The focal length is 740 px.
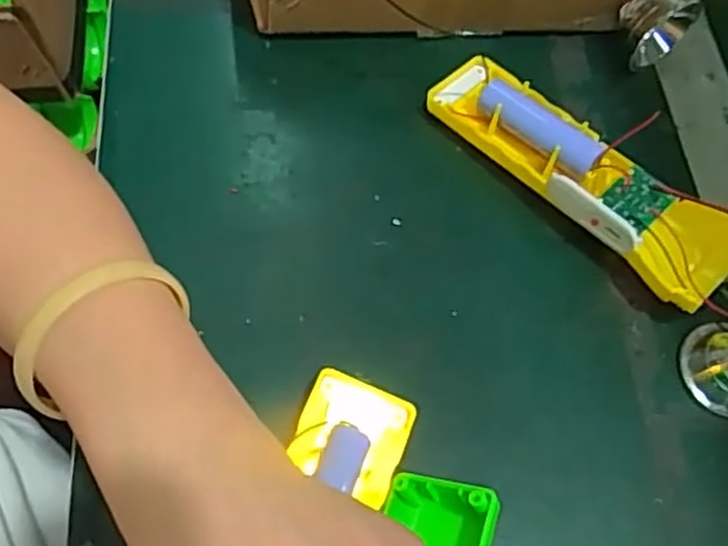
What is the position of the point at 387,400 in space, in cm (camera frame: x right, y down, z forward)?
(1.0, 5.2, 30.2)

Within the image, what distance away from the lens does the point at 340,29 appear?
15.90 inches

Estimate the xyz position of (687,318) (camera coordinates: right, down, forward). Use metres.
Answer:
(0.149, 0.021, 0.344)

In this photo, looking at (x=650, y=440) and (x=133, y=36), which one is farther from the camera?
(x=133, y=36)

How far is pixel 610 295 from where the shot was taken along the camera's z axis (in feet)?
1.15

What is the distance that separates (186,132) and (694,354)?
26.4 centimetres

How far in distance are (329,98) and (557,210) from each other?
0.434 ft

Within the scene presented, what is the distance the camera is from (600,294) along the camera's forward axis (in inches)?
13.71

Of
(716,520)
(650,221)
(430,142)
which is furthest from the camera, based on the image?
(430,142)

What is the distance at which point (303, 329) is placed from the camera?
330 millimetres

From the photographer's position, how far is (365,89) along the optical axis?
0.40 metres

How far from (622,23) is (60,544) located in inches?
15.64

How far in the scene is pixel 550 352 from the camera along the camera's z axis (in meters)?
0.33

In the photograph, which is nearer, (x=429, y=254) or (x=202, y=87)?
(x=429, y=254)

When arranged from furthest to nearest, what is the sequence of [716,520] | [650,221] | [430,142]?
[430,142] > [650,221] > [716,520]

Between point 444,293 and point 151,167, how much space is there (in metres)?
0.15

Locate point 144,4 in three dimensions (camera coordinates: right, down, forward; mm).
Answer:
(-122, -149, 414)

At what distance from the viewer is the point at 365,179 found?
1.207ft

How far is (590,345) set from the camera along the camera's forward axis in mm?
336

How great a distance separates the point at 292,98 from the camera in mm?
393

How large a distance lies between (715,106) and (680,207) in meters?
0.10

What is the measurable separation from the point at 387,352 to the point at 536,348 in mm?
67

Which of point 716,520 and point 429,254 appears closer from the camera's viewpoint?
point 716,520
